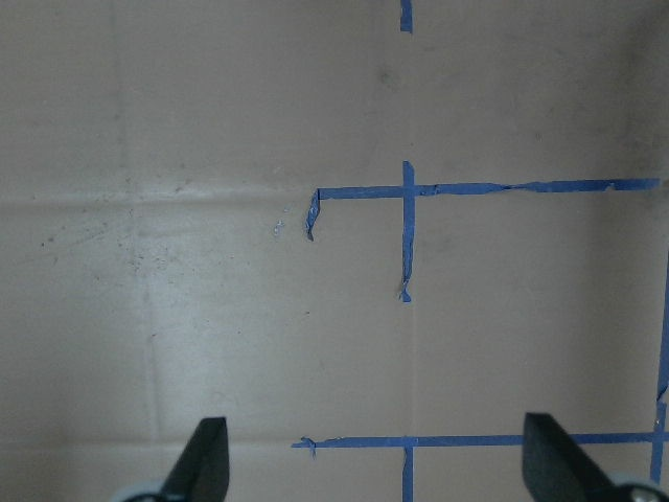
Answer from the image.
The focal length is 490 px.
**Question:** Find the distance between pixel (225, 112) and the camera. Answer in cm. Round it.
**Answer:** 43 cm

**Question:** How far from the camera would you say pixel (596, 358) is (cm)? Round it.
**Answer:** 46 cm

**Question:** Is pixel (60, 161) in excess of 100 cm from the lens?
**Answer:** no

